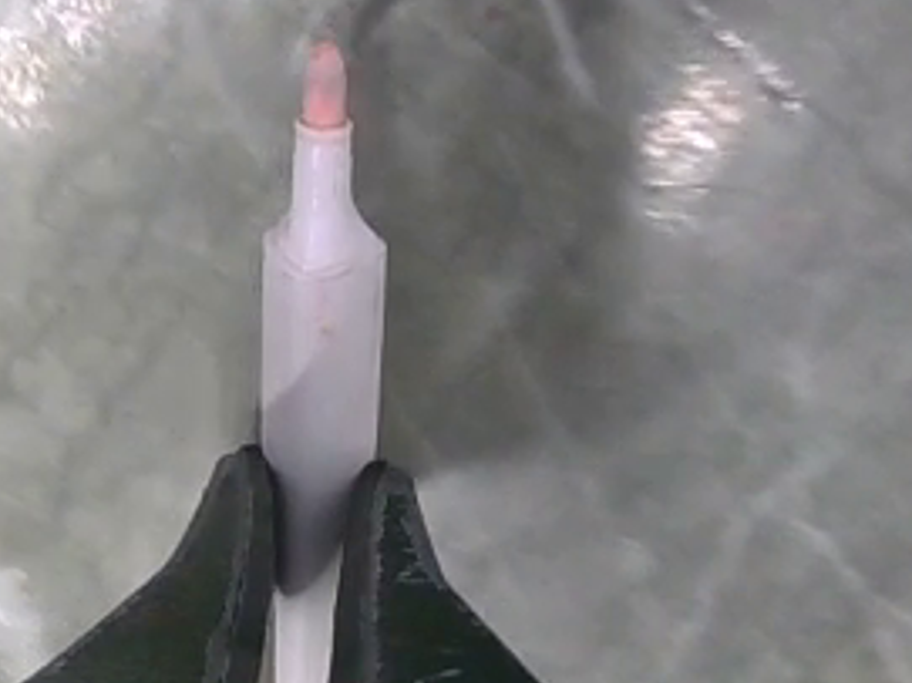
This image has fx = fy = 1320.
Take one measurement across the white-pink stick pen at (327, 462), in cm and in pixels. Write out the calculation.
True size ≈ 1.1 cm
Endpoints: (272, 461), (369, 464)
Size in pixels = √((369 − 272)² + (464 − 461)²) = 97 px
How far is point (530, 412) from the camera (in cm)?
15.1
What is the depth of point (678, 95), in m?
0.133
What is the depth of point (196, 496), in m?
0.160
